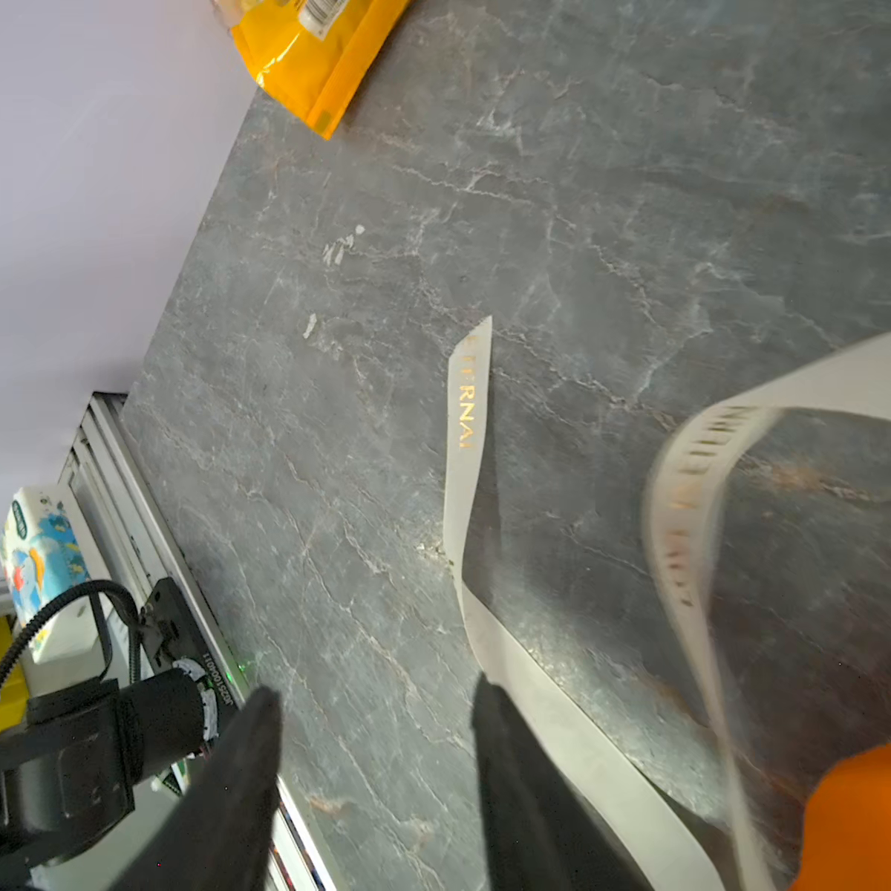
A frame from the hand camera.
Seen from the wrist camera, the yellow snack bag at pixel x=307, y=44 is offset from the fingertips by 3.6 centimetres to the left.
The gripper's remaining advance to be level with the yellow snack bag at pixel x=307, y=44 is 28.5 centimetres.
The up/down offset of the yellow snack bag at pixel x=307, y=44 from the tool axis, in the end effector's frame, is 14.2 centimetres up.
